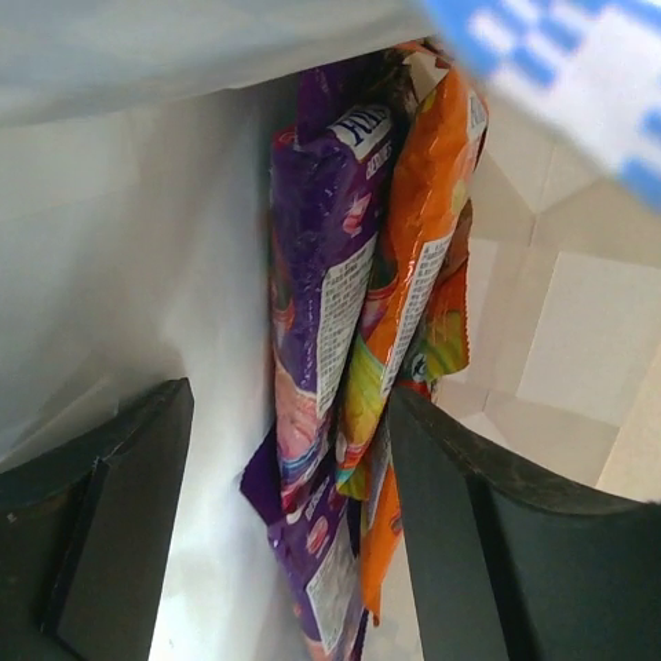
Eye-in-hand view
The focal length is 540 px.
Input: Tell me the sideways offset of the orange-yellow packet located at (437, 161) relative to the end effector. Reply in plain English.
Output: In the left-right direction, the orange-yellow packet located at (437, 161) is displaced from the claw by 4.1 centimeters to the right.
Input: Which way should the end effector shift to line up with the purple packet located at (329, 179), left or right? Reply in plain English.
Output: Relative to my fingers, the purple packet located at (329, 179) is on my right.
Input: Approach-axis distance from fingertips to the orange-yellow packet located at (437, 161), please. Reply in plain English.
Output: The remaining forward travel before the fingers are even with the orange-yellow packet located at (437, 161) is 4.7 centimeters.
